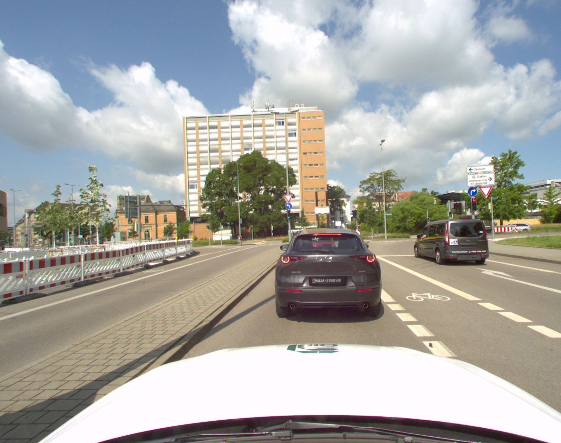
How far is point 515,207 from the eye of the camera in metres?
46.3

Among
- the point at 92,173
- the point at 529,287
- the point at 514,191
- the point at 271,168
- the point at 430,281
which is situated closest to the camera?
the point at 529,287

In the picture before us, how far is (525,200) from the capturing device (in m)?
52.9

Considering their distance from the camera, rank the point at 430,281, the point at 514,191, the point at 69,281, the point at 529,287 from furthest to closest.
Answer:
the point at 514,191
the point at 69,281
the point at 430,281
the point at 529,287

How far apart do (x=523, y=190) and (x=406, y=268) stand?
186 ft

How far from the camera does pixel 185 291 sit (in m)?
7.48

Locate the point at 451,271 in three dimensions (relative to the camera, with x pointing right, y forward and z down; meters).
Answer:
(5.71, 9.81, 1.65)

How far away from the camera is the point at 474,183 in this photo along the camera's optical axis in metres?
18.8

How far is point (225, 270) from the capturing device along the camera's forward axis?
39.3ft

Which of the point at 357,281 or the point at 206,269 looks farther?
the point at 206,269

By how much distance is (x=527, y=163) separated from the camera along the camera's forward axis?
53345 millimetres

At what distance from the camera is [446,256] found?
11273 mm

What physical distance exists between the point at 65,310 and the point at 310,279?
18.3 feet

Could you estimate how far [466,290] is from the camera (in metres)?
6.88

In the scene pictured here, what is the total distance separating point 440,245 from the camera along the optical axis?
11839 millimetres

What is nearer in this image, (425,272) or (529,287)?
(529,287)

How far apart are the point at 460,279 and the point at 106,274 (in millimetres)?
12423

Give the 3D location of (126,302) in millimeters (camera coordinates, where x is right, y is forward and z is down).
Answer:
(-3386, 7235, 1794)

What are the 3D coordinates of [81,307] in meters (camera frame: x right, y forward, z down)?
(-4.28, 7.14, 1.85)

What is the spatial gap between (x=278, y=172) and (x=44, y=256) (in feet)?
204

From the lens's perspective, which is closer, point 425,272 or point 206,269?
point 425,272

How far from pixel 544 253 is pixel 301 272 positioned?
14.3 meters

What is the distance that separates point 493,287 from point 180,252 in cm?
1765
